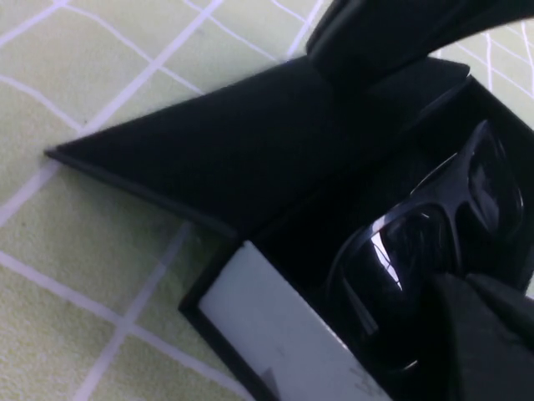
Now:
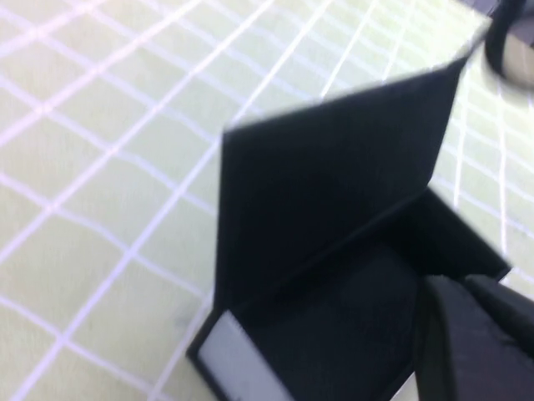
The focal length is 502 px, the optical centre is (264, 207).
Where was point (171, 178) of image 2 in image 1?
[144, 45]
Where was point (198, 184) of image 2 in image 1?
[181, 57]
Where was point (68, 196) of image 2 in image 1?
out of view
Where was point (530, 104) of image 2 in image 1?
out of view
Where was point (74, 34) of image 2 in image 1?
out of view
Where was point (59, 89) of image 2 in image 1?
out of view
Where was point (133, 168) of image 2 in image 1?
[91, 26]
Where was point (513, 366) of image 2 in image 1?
on the gripper
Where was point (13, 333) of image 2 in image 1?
out of view
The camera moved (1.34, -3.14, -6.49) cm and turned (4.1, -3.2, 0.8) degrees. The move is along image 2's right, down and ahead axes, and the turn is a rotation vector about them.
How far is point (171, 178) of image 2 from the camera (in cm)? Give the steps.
Same point in image 1: (144, 45)
Lens distortion: small
Without the rotation = (144, 45) rotated by (-4.1, 3.2, -0.8) degrees = (173, 87)
Disparity in y = 87 - 178 = -91 px
Pixels from centre = 87 - 207 = -120 px
Depth = (focal length * move down - pixels from centre * move ahead) / disparity = (502 * (-3.14) - (-120) * (-6.49)) / (-91) = (-1576.28 - 778.8) / (-91) = -2355.08 / (-91) = 25.9 cm
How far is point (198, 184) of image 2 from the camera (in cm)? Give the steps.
Same point in image 1: (181, 57)
Lens distortion: small
Without the rotation = (181, 57) rotated by (-4.1, 3.2, -0.8) degrees = (209, 97)
Disparity in y = 97 - 184 = -87 px
Pixels from centre = 97 - 207 = -110 px
Depth = (focal length * move down - pixels from centre * move ahead) / disparity = (502 * (-3.14) - (-110) * (-6.49)) / (-87) = (-1576.28 - 713.9) / (-87) = -2290.18 / (-87) = 26.3 cm
